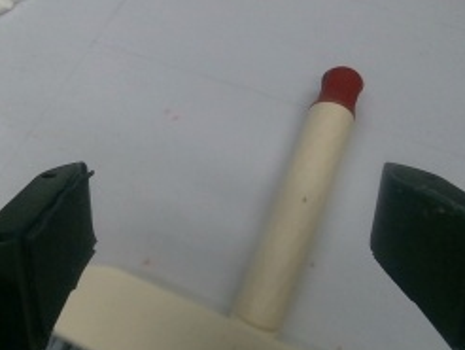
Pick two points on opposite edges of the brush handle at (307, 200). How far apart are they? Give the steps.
True size ≈ 2.2 cm
Edge pixels: (280, 190), (325, 207)
Apparent size = √((325 - 280)² + (207 - 190)²) = 48 px
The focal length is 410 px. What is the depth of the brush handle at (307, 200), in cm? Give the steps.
Depth = focal length × true size / apparent size = 410 × 2.2 / 48 = 18.8 cm
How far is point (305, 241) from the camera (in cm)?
18.3
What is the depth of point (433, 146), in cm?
21.8
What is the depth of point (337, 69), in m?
0.221
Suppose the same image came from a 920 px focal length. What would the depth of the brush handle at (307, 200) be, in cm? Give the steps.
Depth = focal length × true size / apparent size = 920 × 2.2 / 48 = 42.2 cm
